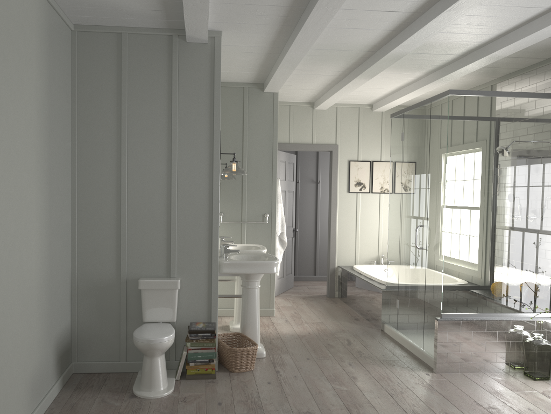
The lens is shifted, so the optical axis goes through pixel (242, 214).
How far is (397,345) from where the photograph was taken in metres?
4.73

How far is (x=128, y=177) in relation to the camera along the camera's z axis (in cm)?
383

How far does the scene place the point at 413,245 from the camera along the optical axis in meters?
4.56

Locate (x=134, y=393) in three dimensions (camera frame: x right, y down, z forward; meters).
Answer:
(-0.79, 1.31, 3.48)

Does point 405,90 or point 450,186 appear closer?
point 450,186

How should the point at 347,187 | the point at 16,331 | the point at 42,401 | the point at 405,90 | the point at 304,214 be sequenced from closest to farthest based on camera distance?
the point at 16,331
the point at 42,401
the point at 405,90
the point at 347,187
the point at 304,214

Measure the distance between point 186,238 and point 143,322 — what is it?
75 centimetres

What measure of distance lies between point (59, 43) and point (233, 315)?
356 centimetres

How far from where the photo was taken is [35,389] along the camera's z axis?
3018 mm

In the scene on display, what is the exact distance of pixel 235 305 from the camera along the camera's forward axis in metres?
5.15

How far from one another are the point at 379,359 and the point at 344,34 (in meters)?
2.84

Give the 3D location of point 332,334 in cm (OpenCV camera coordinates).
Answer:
(96, 127, 506)

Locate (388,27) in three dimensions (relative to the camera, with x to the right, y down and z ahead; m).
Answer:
(1.14, -1.45, 3.69)

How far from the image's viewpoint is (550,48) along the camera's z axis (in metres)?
4.13

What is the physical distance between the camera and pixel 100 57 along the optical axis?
12.4ft

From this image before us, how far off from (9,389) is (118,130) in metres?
2.05

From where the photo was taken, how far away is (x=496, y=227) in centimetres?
401

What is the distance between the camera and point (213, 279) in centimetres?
392

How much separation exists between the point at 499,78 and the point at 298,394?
404 cm

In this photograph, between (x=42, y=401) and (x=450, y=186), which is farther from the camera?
(x=450, y=186)

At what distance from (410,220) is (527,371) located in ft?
5.23

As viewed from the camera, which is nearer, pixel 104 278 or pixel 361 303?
pixel 104 278

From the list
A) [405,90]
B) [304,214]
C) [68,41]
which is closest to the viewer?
[68,41]
